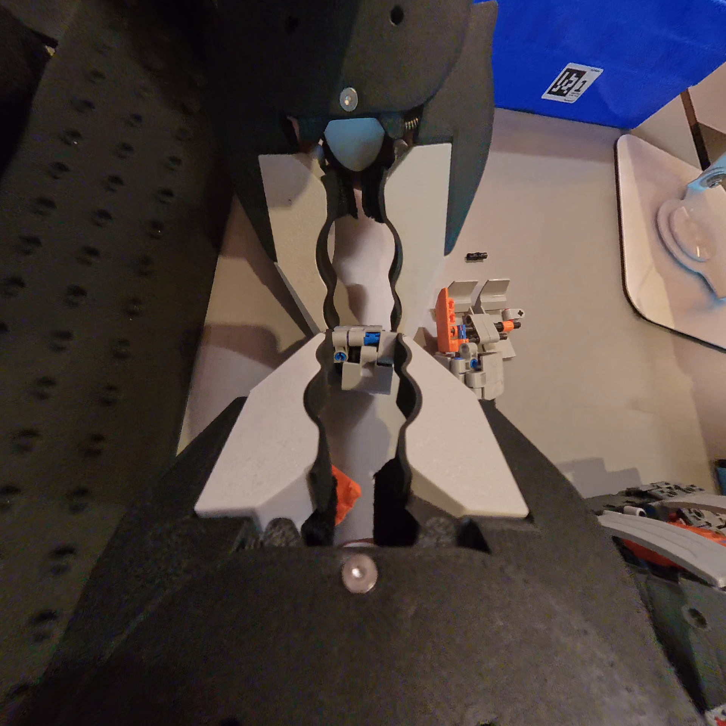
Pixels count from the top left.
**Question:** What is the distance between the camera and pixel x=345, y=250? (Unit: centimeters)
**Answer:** I'd estimate 21.0 centimeters.

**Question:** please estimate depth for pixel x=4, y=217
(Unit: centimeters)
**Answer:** It's about 14.1 centimeters away.

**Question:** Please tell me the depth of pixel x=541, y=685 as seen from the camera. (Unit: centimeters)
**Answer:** About 3.9 centimeters.

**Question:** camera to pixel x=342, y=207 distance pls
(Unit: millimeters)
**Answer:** Depth: 152 millimeters.

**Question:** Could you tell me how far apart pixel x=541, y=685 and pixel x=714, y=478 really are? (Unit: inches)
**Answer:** Straight line: 13.6 inches.

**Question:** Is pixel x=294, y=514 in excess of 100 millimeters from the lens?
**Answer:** No.

